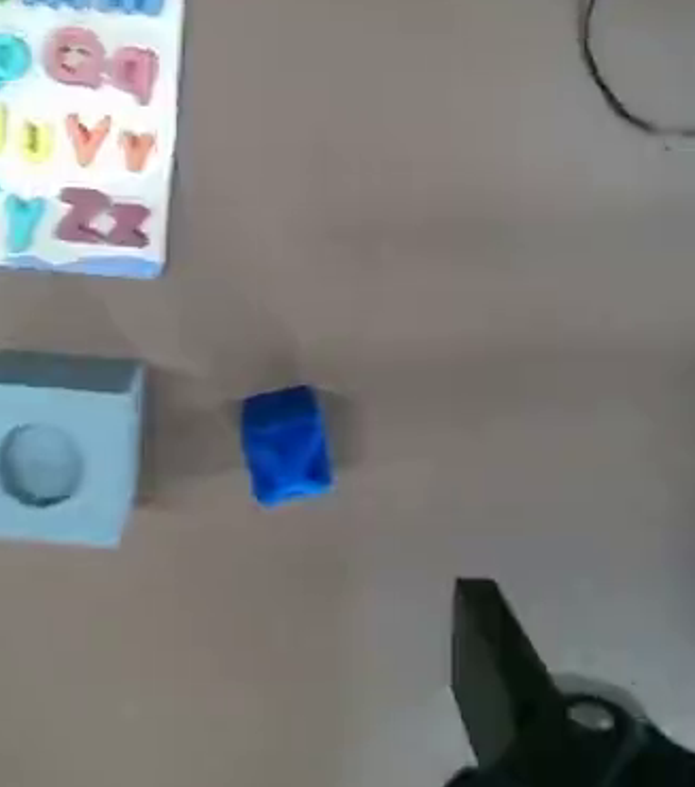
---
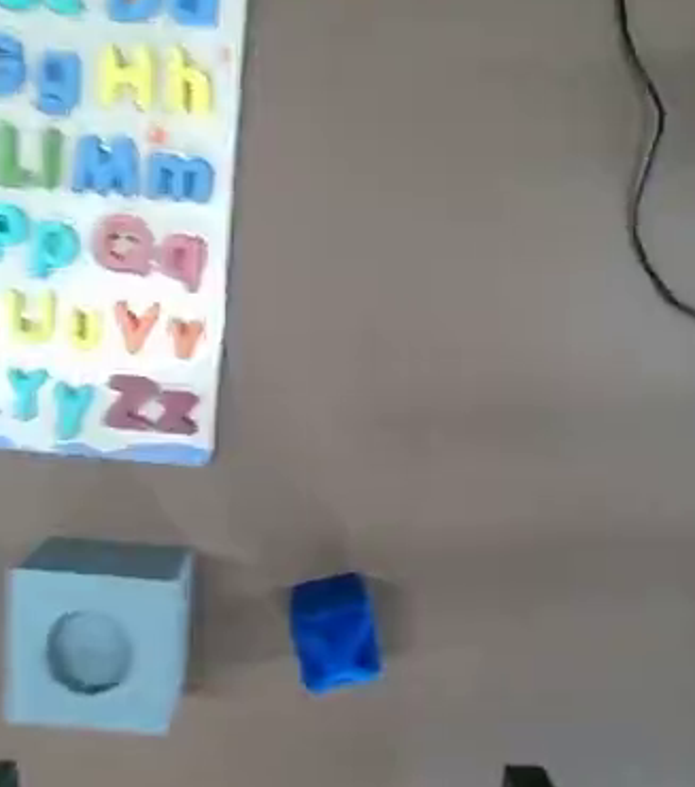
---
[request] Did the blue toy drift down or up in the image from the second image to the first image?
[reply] up
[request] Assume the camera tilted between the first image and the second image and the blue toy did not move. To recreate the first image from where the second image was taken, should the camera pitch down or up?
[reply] down
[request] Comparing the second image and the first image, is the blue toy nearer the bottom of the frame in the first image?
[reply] no
